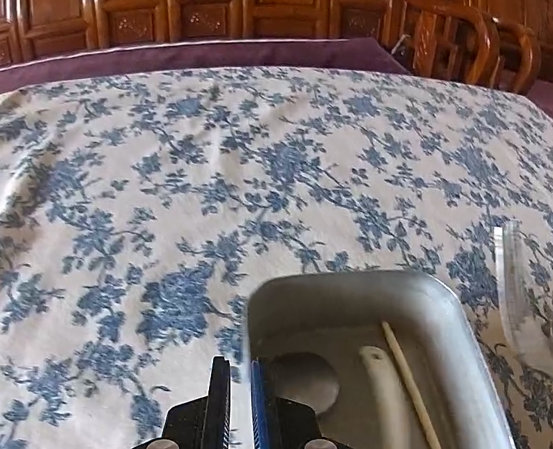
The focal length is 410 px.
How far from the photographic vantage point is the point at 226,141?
1.425 ft

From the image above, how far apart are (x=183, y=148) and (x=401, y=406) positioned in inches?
12.75

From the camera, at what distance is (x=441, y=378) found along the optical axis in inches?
8.97

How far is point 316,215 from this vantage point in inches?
13.82

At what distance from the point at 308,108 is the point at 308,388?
38.6 centimetres

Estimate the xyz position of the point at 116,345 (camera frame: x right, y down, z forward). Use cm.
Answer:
(-10.1, 7.6, 23.8)

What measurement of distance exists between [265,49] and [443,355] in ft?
3.370

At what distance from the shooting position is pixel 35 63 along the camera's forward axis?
40.51 inches

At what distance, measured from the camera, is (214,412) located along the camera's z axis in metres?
0.089

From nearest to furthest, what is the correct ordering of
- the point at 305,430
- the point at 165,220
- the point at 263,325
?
1. the point at 305,430
2. the point at 263,325
3. the point at 165,220

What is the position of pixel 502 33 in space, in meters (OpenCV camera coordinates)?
(0.557, -0.479, 0.818)

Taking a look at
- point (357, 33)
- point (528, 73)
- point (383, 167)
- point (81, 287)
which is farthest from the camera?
point (357, 33)

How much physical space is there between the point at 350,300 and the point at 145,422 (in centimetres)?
13.9

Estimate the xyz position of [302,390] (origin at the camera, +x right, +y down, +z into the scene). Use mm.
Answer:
(16, 93, 219)

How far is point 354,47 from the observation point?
113.0cm

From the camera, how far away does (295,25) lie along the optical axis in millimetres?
1177

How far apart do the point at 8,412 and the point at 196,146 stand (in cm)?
31.6

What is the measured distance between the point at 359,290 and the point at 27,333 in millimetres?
220

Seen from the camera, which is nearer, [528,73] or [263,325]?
[263,325]

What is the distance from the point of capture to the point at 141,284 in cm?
27.7

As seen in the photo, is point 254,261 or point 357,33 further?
point 357,33

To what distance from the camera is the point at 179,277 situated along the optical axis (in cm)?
28.6
